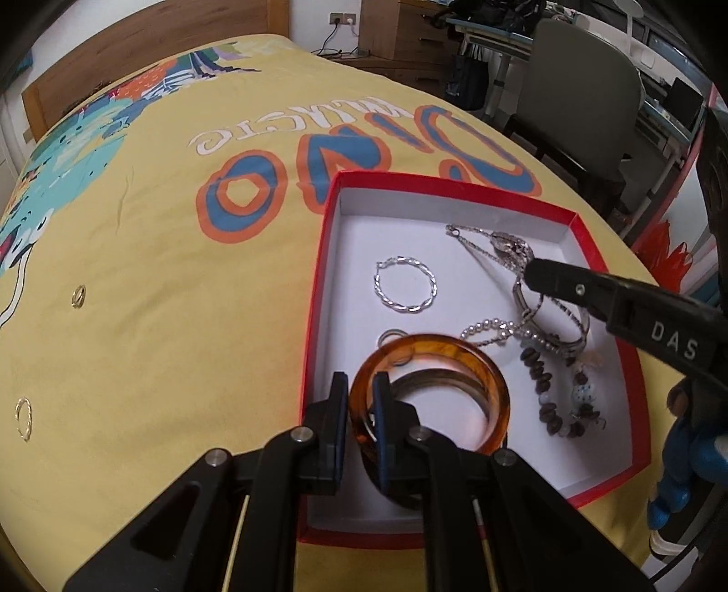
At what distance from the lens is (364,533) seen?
8.9 centimetres

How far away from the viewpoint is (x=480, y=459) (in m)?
0.07

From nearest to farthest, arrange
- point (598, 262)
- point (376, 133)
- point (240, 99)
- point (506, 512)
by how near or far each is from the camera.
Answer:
1. point (506, 512)
2. point (598, 262)
3. point (376, 133)
4. point (240, 99)

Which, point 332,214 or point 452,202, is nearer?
point 332,214

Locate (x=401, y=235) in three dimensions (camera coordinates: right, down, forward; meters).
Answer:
(0.028, -0.050, 0.189)

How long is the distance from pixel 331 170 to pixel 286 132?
98 mm

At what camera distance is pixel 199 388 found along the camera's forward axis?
0.408ft

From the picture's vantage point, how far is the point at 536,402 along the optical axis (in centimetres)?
13.3

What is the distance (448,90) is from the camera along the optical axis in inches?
44.15

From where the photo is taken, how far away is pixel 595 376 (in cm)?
13.7

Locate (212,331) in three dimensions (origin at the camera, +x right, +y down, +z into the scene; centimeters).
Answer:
(-8.3, 1.4, 14.1)

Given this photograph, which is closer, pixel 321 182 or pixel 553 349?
pixel 553 349

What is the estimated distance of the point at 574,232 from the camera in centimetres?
17.9

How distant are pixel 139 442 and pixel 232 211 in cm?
17.2

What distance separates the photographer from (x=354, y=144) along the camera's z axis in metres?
0.23

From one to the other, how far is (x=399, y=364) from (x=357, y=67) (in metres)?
1.53

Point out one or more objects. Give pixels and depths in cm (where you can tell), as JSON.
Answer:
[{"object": "twisted silver hoop", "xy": [405, 289]}, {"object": "darker bangle", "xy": [437, 387]}, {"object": "small ring", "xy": [389, 338]}, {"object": "yellow bedspread", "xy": [159, 273], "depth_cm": 15.6}, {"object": "pearl strand", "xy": [492, 330]}, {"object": "dark bead bracelet", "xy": [543, 390]}]

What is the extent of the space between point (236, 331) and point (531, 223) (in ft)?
0.75
